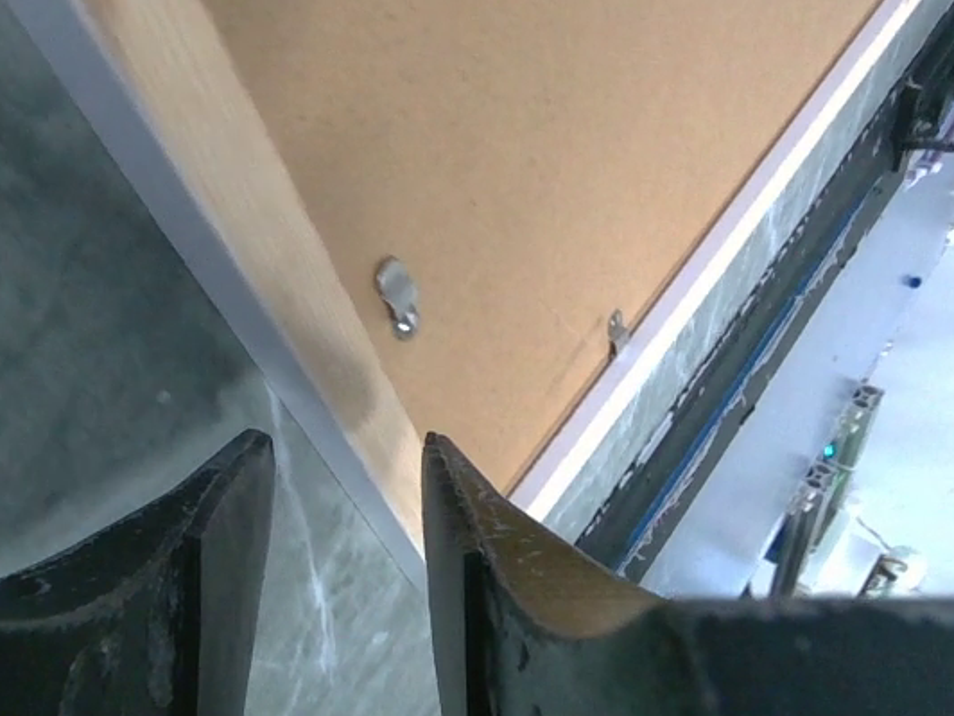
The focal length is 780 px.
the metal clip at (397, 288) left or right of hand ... Right
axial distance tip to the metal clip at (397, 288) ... 3.4 cm
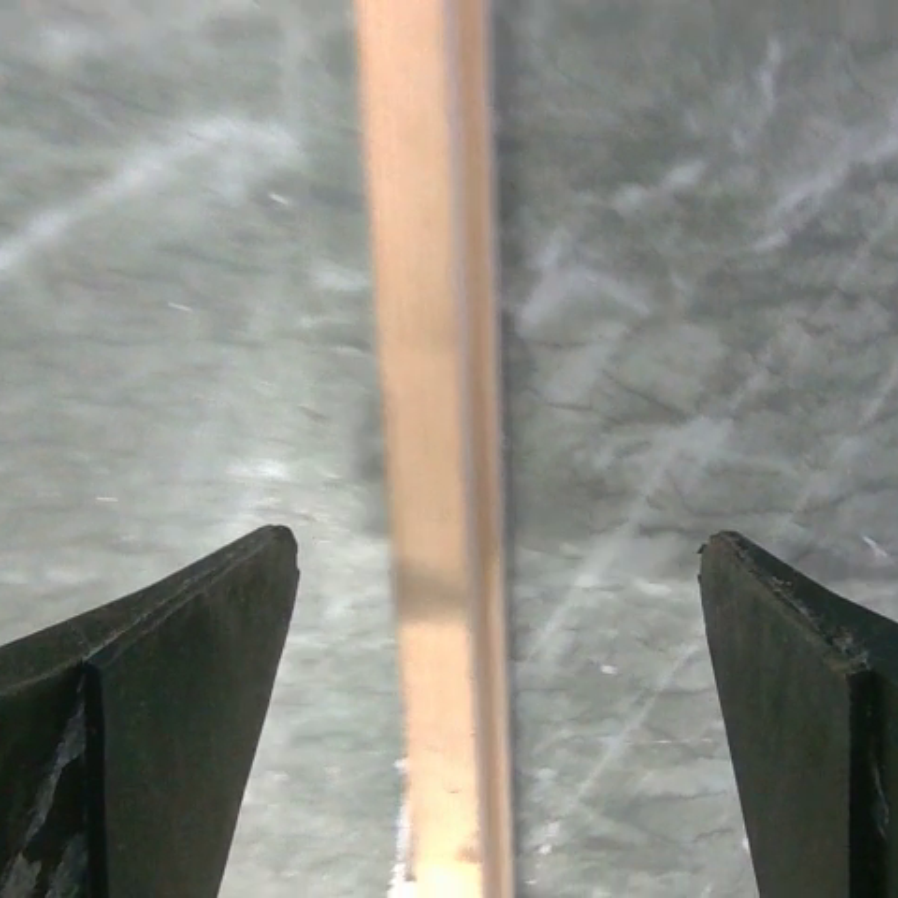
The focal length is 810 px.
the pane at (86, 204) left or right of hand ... Left
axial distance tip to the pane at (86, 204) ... 6.1 cm
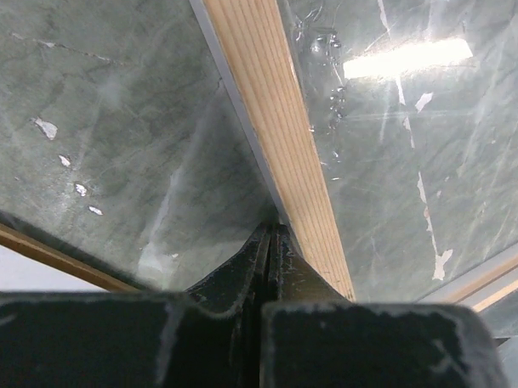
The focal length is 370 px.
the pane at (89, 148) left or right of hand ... Left
